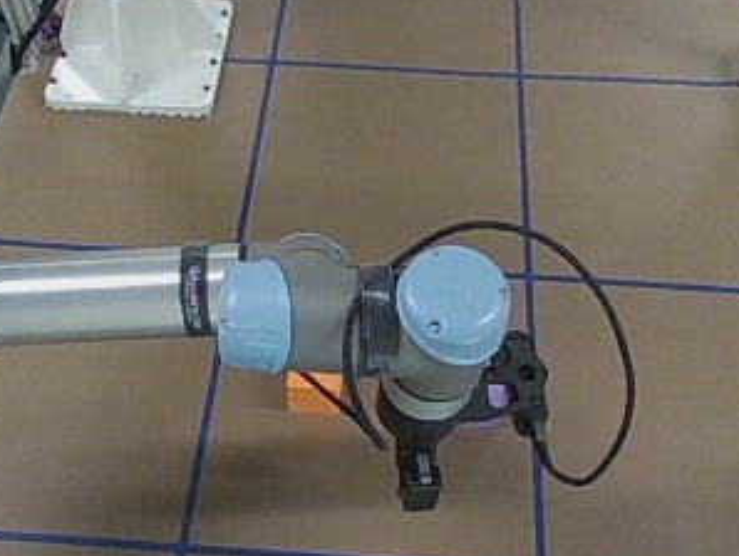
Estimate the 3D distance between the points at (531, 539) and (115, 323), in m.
0.549
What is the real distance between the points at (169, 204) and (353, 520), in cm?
53.5
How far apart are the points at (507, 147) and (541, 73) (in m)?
0.178
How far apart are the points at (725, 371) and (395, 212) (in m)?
0.484
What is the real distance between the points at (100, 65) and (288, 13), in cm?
32.8
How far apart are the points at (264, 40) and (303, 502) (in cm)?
80.4
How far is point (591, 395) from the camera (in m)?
1.127
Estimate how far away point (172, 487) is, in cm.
106.1
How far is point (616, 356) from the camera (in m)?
1.166
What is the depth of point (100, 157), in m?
1.358
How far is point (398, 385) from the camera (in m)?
0.679
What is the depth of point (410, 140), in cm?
138.2
